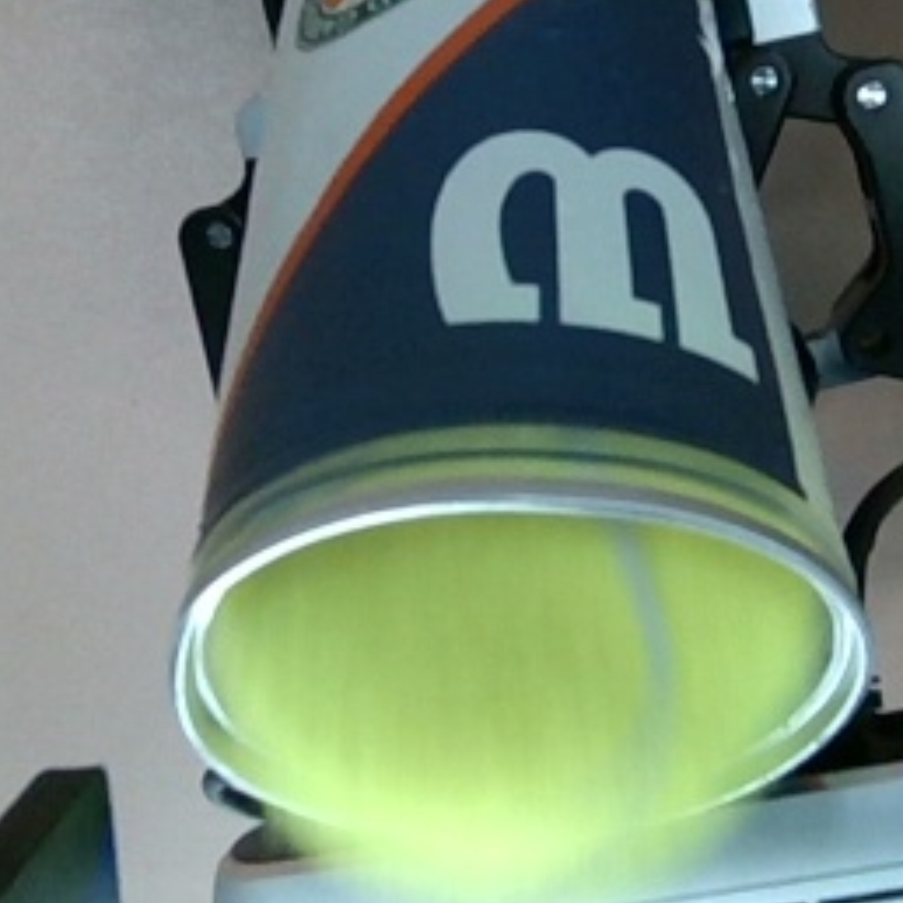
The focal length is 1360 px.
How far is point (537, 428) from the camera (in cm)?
12.2
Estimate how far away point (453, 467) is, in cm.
12.0
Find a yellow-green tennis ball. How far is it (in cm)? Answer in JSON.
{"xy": [495, 708], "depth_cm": 15.4}
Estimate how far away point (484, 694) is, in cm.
15.3
